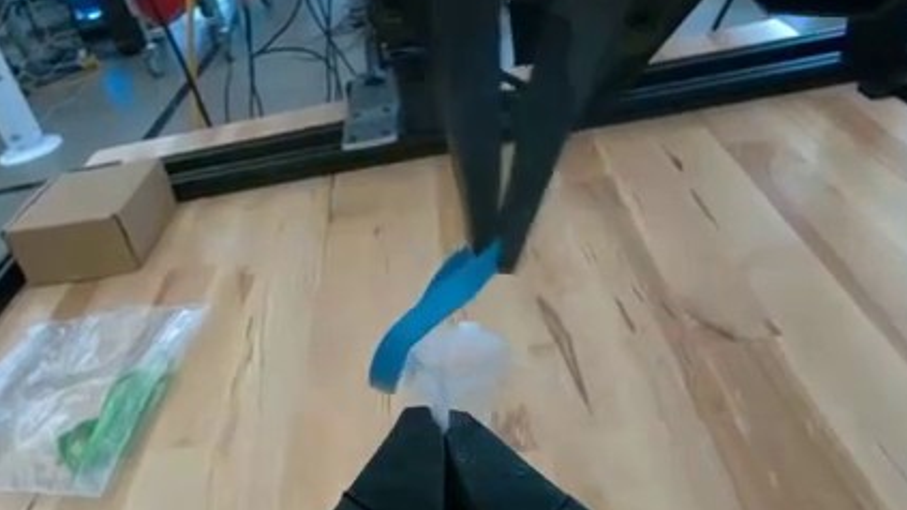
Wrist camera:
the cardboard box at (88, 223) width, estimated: 13.6 cm
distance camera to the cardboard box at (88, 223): 54.6 cm
